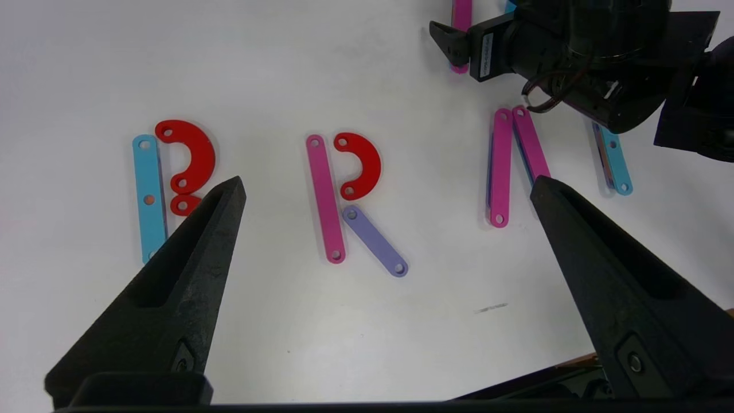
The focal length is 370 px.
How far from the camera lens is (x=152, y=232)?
1.069ft

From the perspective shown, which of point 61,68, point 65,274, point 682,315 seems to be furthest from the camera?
point 61,68

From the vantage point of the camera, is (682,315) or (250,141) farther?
(250,141)

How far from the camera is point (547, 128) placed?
42.3cm

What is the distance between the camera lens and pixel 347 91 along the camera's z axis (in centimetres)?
38.8

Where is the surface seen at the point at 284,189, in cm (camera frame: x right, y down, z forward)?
(-7.7, -1.4, 36.3)

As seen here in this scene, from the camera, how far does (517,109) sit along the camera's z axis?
16.19 inches

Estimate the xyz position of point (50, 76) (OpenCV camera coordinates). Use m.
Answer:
(-0.292, -0.119, 0.342)

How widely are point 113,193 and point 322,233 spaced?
0.194m

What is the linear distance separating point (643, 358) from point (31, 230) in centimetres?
42.6

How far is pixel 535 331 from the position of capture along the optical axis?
0.385 m

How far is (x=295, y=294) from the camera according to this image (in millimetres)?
351

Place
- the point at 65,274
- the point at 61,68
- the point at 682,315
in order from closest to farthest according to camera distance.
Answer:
the point at 682,315 → the point at 65,274 → the point at 61,68

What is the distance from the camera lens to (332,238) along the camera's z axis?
35.8 cm

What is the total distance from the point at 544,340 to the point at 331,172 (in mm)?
283

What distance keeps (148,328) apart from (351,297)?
0.297 metres

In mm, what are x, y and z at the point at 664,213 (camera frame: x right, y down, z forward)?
(356, 11, 433)

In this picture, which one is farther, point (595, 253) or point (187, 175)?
point (187, 175)

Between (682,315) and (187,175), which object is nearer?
(682,315)

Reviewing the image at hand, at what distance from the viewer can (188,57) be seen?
366mm

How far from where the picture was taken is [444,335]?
1.210 ft

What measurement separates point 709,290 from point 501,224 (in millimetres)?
277

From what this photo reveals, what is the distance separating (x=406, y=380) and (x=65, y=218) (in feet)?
1.139
